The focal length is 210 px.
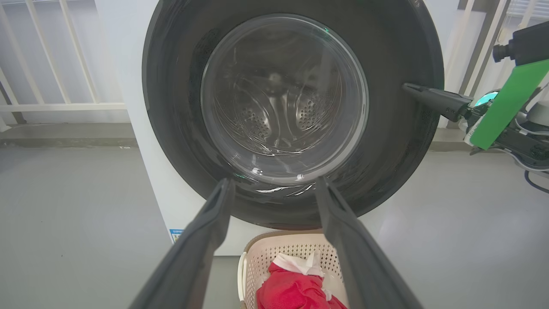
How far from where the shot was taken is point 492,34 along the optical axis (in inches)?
44.27

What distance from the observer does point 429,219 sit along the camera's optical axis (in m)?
0.78

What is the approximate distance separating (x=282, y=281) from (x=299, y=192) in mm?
208

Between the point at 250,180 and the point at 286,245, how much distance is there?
0.735ft

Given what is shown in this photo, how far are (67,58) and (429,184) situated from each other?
1.95m

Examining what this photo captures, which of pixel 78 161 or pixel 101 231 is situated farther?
pixel 78 161

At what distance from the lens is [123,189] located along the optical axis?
2.990 feet

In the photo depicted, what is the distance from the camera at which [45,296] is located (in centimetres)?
50.7

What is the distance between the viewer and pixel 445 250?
25.56 inches

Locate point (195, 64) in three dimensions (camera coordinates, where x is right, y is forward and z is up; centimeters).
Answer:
(-13.0, 34.8, 14.0)

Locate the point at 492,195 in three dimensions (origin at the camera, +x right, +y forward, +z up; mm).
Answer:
(974, 891, -210)

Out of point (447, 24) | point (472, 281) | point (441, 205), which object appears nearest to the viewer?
point (447, 24)

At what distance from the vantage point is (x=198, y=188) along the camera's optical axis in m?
0.45

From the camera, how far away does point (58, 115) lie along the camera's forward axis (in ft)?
4.11

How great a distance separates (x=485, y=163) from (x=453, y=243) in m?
0.80

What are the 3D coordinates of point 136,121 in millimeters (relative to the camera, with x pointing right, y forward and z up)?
(-268, 407, 54)

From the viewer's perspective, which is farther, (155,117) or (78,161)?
(78,161)

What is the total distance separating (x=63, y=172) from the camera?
101.6cm

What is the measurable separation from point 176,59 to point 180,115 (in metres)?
0.10

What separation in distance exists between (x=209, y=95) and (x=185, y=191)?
0.24 meters

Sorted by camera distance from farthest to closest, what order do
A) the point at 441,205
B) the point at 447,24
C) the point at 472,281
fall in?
the point at 441,205 > the point at 472,281 > the point at 447,24

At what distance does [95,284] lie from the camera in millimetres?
549
